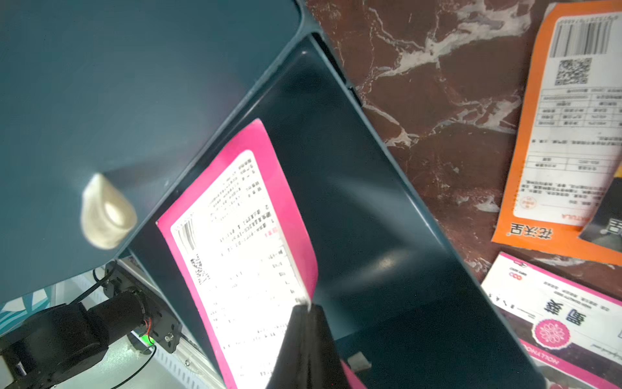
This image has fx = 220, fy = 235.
<question>How far is the spot at [204, 150] from where the picture was taken? Answer in a sentence.</question>
<answer>It's roughly 4.3 inches from the lens.</answer>
<question>What's the camera depth reading for the spot at [564, 117]? Tell me briefly.</question>
<answer>Depth: 6.4 inches.</answer>
<question>Is the camera more than 6 inches away from the spot at [517, 259]?</question>
<answer>yep</answer>
<question>Compute the norm of the vector from the spot at [388, 105] to the spot at [151, 355]. Answer in a sentence.</question>
<answer>It's about 21.6 inches.</answer>
<question>Say how much deeper the spot at [151, 355] sits than the spot at [456, 158]. Tell me briefly.</question>
<answer>About 8.2 inches.</answer>
<question>What distance is the spot at [388, 105] from the camera at? Tell me briefly.</question>
<answer>About 8.3 inches from the camera.</answer>
<question>what is distance of the spot at [477, 20] to the camera
Answer in a sentence.</question>
<answer>It's roughly 7.1 inches from the lens.</answer>
